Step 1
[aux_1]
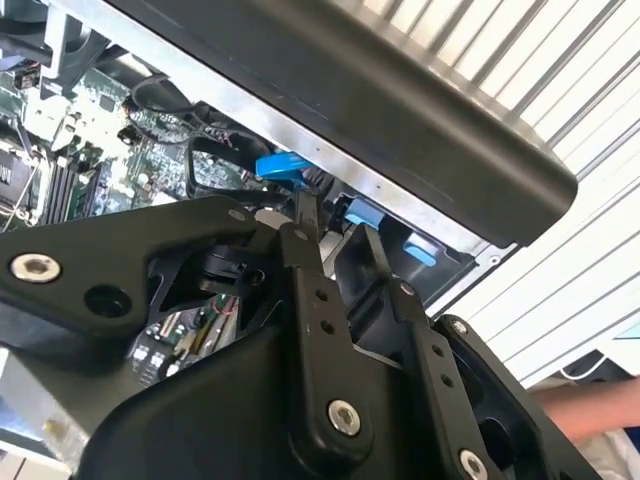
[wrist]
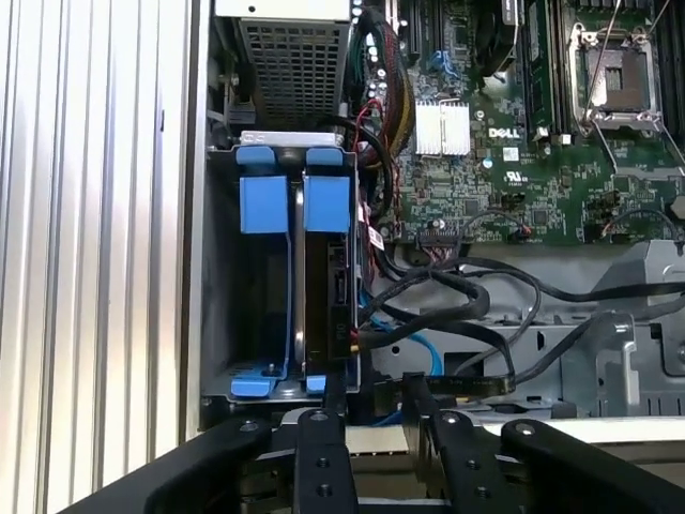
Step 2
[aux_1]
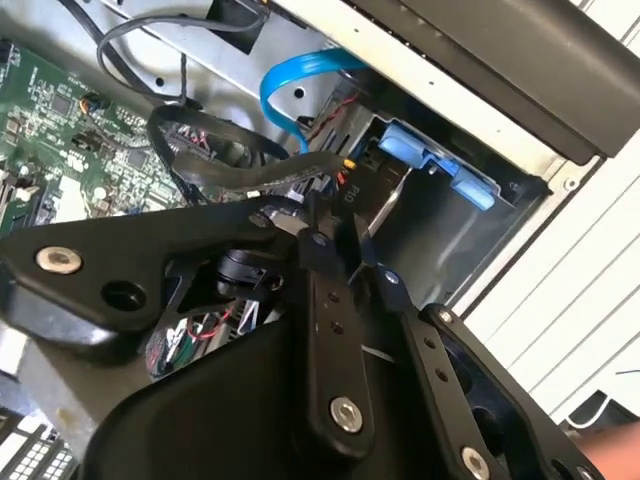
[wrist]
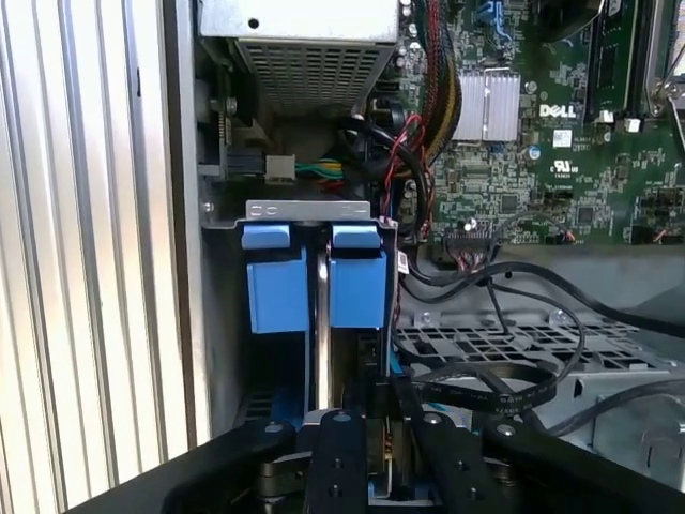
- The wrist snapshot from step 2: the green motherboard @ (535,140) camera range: 0.288 m
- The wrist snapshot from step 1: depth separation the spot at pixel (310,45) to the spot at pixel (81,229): 0.125 m
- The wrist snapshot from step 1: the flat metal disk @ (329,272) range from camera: 0.196 m
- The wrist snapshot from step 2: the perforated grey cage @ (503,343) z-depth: 0.277 m
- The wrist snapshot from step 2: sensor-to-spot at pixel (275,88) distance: 0.189 m
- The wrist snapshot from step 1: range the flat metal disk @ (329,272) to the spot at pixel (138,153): 0.247 m
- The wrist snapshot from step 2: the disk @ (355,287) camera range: 0.155 m
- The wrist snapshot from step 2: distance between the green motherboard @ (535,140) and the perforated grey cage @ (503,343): 0.140 m
